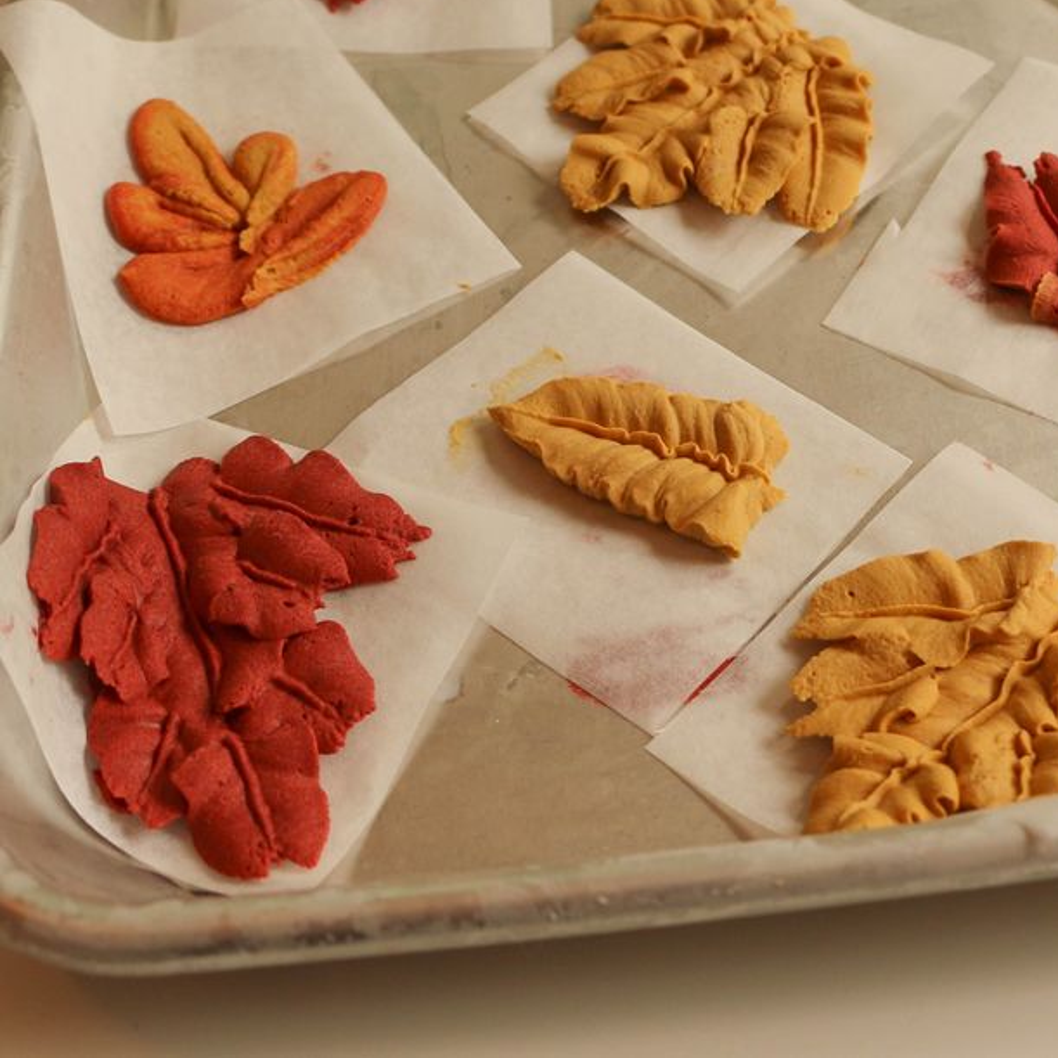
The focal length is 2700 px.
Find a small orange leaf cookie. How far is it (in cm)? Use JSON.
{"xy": [227, 219], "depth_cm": 50.0}
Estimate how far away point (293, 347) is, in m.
0.485
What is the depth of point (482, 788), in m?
0.426
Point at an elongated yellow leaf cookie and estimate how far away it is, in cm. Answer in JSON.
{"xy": [974, 688], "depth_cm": 42.5}
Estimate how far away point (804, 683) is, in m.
0.432
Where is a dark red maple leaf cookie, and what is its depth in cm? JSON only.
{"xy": [217, 638], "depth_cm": 43.5}
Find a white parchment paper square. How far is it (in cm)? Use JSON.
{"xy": [582, 544], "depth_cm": 45.6}
